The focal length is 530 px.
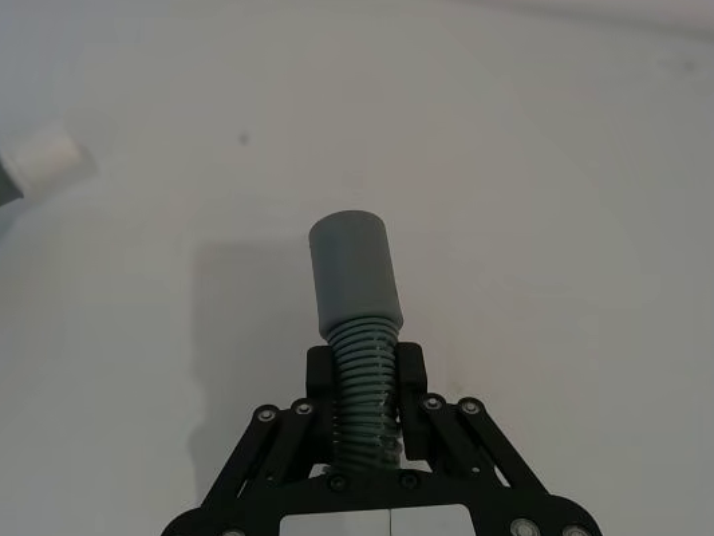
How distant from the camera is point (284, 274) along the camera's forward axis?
0.228 meters

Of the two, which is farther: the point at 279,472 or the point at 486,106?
the point at 486,106

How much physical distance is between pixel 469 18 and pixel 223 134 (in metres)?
0.154

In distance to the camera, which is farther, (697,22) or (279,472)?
(697,22)

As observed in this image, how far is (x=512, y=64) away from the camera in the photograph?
28.1cm

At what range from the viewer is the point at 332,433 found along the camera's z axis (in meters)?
0.146

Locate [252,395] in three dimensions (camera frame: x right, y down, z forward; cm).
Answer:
(-4.1, 5.1, 20.9)

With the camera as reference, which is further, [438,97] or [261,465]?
[438,97]

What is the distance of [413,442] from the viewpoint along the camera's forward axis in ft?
0.482

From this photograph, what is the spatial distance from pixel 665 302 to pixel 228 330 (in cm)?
19.1

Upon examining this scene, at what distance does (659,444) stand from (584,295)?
0.214 ft

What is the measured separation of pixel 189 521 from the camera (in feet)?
0.349

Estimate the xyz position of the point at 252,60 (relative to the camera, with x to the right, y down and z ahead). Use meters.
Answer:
(-0.055, -0.108, 0.271)

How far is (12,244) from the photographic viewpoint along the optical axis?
0.228 metres

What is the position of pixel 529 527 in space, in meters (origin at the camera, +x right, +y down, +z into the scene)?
(0.033, 0.050, 0.103)

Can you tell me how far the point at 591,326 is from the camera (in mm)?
230

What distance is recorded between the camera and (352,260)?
0.171 metres

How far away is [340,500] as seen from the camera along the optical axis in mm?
110

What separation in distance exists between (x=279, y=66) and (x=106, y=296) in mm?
143

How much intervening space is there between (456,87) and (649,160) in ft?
0.338

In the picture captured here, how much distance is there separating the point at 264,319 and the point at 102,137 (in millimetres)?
124

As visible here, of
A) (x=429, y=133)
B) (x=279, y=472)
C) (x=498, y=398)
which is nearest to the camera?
(x=279, y=472)

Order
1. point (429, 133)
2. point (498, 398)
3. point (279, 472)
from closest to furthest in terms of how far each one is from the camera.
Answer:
point (279, 472) < point (498, 398) < point (429, 133)
